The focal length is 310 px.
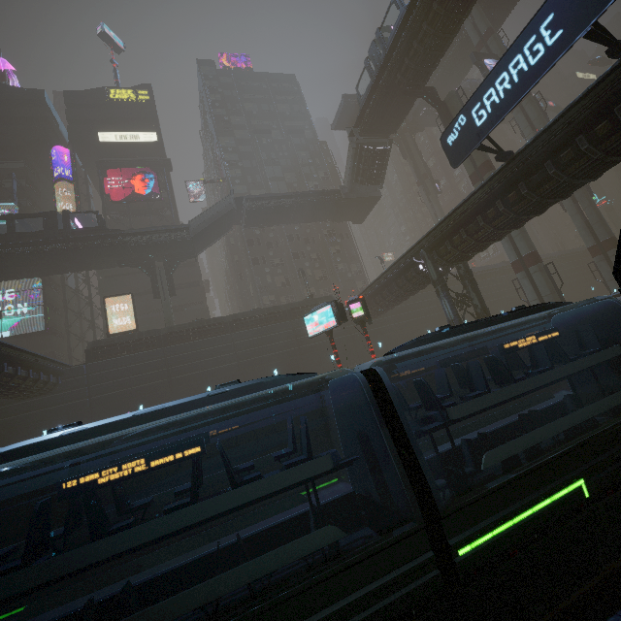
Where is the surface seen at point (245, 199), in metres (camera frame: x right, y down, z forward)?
(-7.33, -12.61, 35.25)

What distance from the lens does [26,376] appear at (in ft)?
66.9

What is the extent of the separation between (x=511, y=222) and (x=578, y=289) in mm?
39491

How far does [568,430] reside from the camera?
295 inches

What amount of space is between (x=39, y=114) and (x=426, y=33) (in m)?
50.4

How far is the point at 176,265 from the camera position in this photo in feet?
112

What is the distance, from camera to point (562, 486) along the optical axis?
235 inches

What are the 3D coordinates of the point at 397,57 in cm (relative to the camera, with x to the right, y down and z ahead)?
(749, -2181, 2680)

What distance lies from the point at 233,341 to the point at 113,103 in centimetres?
4414

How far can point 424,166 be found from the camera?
48.7 metres

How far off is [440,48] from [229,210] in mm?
24191

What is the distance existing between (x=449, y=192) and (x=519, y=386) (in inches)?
2759

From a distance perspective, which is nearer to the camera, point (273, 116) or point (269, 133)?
point (269, 133)

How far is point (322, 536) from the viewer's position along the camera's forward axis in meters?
4.85

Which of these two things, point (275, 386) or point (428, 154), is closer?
point (275, 386)

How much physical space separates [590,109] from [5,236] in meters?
41.1

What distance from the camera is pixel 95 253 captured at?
30.7 m

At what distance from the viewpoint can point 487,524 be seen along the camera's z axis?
5.35m

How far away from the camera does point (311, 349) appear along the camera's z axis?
102 feet

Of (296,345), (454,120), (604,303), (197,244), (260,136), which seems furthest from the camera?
(260,136)

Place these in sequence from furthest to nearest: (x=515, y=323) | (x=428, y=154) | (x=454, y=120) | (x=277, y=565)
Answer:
(x=428, y=154), (x=515, y=323), (x=454, y=120), (x=277, y=565)

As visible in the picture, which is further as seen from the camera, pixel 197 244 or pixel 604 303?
pixel 197 244

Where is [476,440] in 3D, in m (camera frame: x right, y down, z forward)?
(4.65, 3.62, 8.68)
